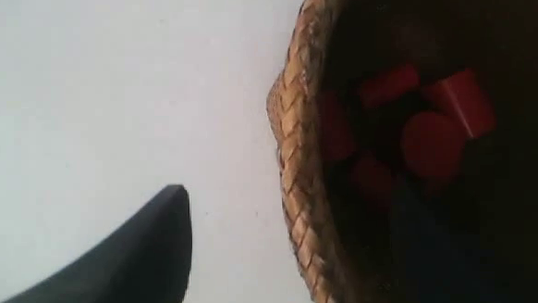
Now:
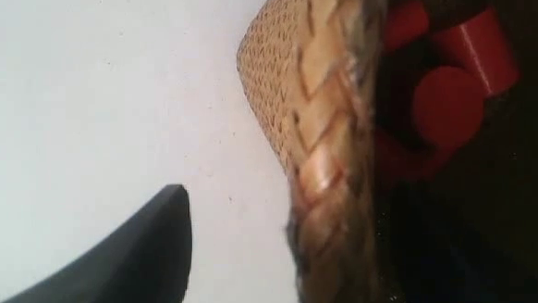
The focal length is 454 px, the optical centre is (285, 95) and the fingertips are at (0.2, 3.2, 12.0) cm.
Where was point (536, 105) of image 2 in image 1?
[511, 147]
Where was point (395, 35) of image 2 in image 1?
[392, 89]
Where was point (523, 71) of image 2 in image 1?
[498, 120]
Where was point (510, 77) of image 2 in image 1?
[488, 124]
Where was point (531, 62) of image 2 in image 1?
[505, 111]
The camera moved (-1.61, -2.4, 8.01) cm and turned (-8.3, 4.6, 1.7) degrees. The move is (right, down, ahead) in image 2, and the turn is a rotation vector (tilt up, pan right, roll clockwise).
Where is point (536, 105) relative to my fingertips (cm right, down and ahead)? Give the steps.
In image 1: (511, 147)
Lens distortion: small
Without the rotation = (511, 147) rotated by (8.3, -4.6, -1.7) degrees = (467, 74)
Parallax in x = 467 - 536 = -69 px
Pixels from centre = 467 - 285 = 182 px
Depth = (focal length · move right - pixels from centre · move ahead) / parallax = (454 · (-1.61) - 182 · 8.01) / (-69) = (-730.94 - 1457.82) / (-69) = -2188.76 / (-69) = 31.7 cm
Right of the camera ≈ 17.3 cm
Down from the camera ≈ 0.7 cm
From the fingertips = (right, down, depth) - fingertips = (17.3, 0.7, 31.7) - (0.2, 3.2, 12.0) = (17.1, -2.5, 19.7) cm
Would the fingertips close on that exact spot? no
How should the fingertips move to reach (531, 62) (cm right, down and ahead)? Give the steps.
In image 1: (505, 111)
Lens distortion: small
Without the rotation = (505, 111) rotated by (8.3, -4.6, -1.7) degrees = (462, 40)
Parallax in x = 462 - 531 = -69 px
Pixels from centre = 462 - 285 = 177 px
Depth = (focal length · move right - pixels from centre · move ahead) / parallax = (454 · (-1.61) - 177 · 8.01) / (-69) = (-730.94 - 1417.77) / (-69) = -2148.71 / (-69) = 31.1 cm
Right of the camera ≈ 16.6 cm
Down from the camera ≈ -2.2 cm
From the fingertips = (right, down, depth) - fingertips = (16.6, -2.2, 31.1) - (0.2, 3.2, 12.0) = (16.4, -5.4, 19.1) cm
Would the fingertips close on that exact spot? no
